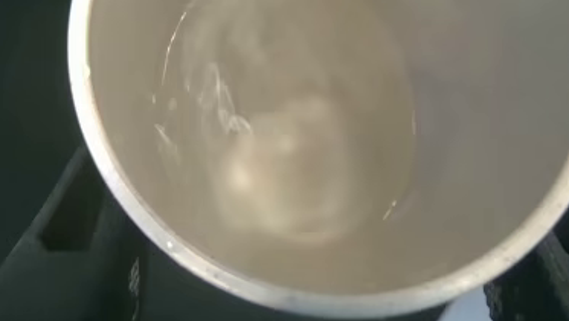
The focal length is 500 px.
In the depth comparison of the point at (57, 272) and the point at (302, 80), the closer one is the point at (57, 272).
The scene depth at the point at (226, 303) is 12.2 inches.
From the viewpoint of this photo, the point at (266, 161) is 4.9 inches away.
The point at (476, 22) sits 4.0 inches from the camera.
Going straight from the point at (266, 161) to the point at (476, 22) covers 2.3 inches.
From the lens, the point at (462, 51) is about 4.2 inches away.
